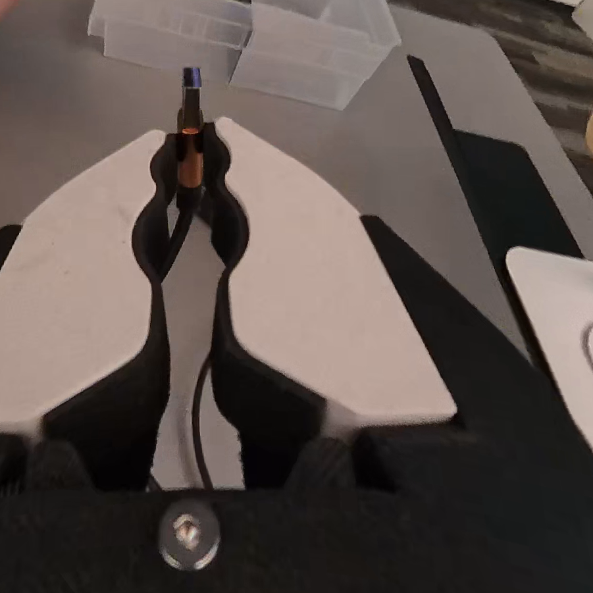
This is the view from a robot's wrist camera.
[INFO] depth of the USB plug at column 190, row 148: 0.126 m.
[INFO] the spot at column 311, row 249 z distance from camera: 0.092 m.
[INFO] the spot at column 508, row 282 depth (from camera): 0.534 m.
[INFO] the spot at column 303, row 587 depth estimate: 0.055 m.
